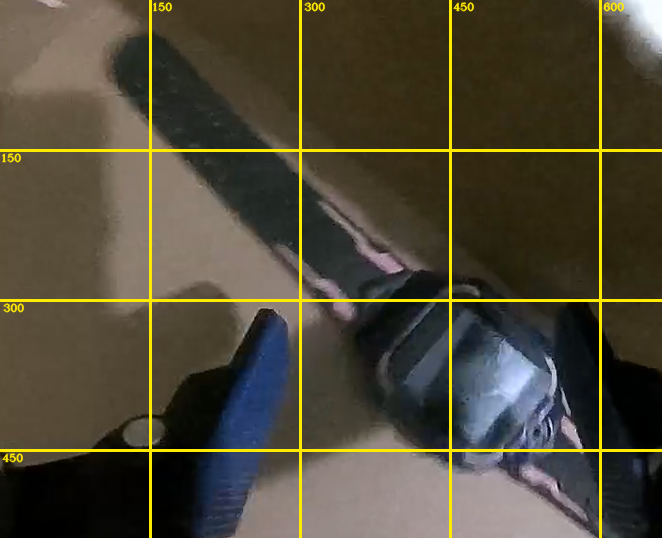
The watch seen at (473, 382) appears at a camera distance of 13.7 centimetres.
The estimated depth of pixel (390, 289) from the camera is 15.4 centimetres.
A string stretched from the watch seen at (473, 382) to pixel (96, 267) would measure 10.6 centimetres.
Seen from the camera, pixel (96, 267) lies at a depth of 15.6 centimetres.
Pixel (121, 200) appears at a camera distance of 16.0 centimetres.
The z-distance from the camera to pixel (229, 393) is 9.6 centimetres.
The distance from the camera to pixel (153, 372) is 15.3 centimetres.
